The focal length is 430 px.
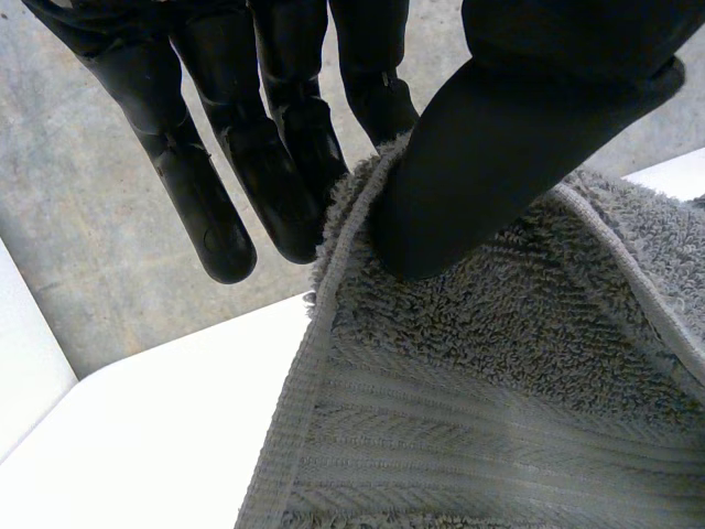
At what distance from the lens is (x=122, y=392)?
1.746ft

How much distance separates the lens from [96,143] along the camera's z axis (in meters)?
0.585

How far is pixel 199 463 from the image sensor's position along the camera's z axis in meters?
0.367

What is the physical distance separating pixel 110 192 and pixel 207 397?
333 millimetres

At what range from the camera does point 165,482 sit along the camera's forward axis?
357 millimetres

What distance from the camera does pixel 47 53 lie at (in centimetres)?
55.4

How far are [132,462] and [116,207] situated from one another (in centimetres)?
36.4

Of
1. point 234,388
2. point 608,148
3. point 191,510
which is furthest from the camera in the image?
point 608,148

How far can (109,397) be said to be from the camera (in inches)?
20.84

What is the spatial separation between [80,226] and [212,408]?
1.148 ft

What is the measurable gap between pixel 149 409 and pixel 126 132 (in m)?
0.371

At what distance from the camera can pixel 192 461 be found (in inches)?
14.67

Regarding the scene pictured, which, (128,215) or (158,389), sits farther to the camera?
(128,215)

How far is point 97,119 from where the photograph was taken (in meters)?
0.580

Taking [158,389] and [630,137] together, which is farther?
[630,137]

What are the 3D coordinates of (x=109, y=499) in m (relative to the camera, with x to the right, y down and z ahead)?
(-0.202, 0.192, 0.355)

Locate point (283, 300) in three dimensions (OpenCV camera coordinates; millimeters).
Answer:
(-108, 50, 672)

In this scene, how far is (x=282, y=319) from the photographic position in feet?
1.998

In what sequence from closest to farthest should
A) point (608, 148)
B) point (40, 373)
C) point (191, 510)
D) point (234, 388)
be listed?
point (191, 510) < point (234, 388) < point (40, 373) < point (608, 148)

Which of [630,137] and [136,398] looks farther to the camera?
[630,137]

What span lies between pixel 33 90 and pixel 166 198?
209mm

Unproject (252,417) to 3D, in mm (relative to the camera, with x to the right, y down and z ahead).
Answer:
(-96, 142, 410)

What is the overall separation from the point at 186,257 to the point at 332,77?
33.8 centimetres
